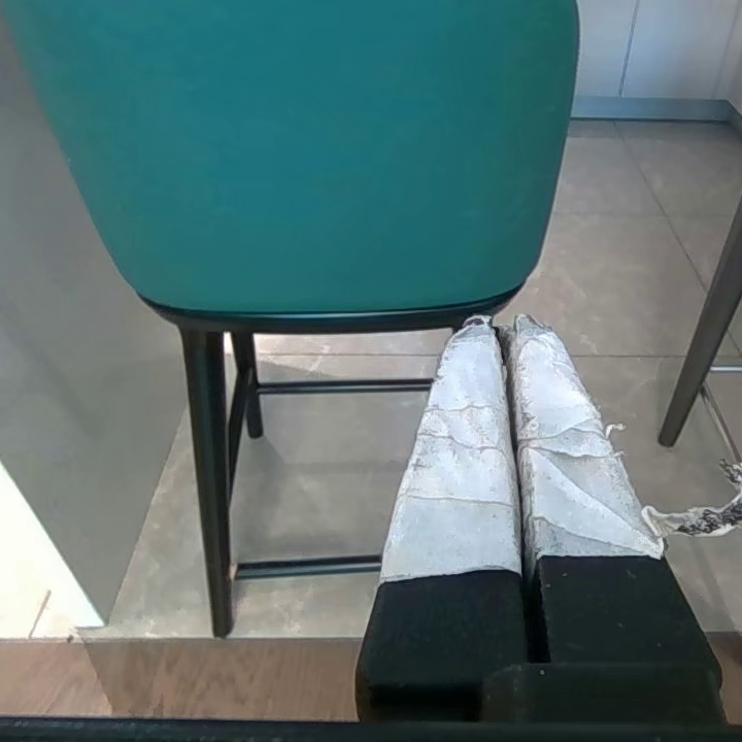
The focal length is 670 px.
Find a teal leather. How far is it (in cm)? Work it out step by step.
Position in the image: (312, 140)
Opposite edges: (66, 156), (561, 156)
Apparent size = 561 - 66 = 495 px
Actual size ≈ 34.3 cm
Distance from the camera = focal length × actual size / apparent size = 670 × 34.3 / 495 = 46.4 cm
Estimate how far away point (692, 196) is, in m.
1.900
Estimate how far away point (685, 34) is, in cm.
207.6
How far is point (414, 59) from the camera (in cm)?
39.5
